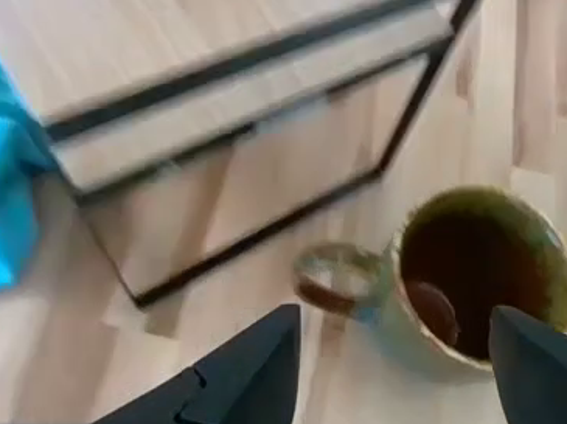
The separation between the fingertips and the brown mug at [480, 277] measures 225 millimeters.
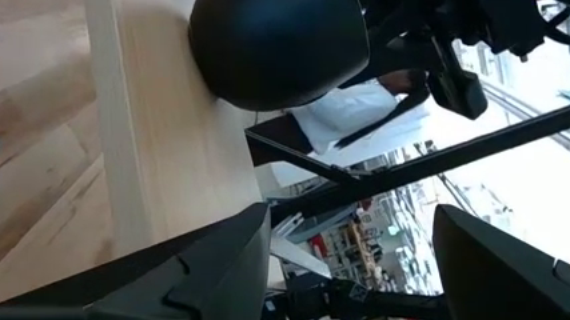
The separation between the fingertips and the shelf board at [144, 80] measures 122 millimeters.
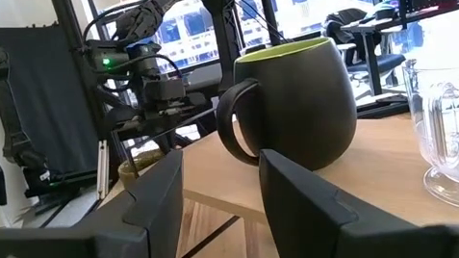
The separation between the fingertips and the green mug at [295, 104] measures 150 millimeters.
